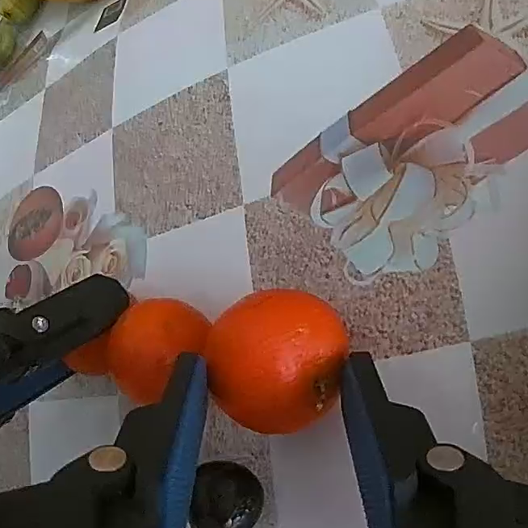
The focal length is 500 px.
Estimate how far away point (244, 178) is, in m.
0.18
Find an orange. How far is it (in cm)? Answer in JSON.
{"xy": [278, 349], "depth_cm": 11.6}
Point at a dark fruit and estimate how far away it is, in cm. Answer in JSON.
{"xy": [224, 498], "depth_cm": 13.0}
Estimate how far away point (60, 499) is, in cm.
6.4
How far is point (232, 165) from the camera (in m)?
0.18
